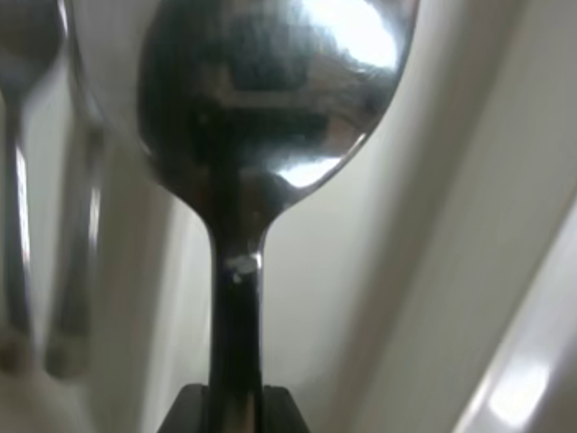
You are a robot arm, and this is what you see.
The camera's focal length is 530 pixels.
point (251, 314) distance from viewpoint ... 8.6 cm
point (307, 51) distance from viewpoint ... 7.8 cm
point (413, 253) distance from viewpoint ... 19.9 cm
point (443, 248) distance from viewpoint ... 19.4 cm
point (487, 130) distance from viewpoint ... 18.0 cm
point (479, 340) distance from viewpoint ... 20.1 cm
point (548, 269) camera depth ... 21.3 cm
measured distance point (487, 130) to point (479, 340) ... 7.6 cm
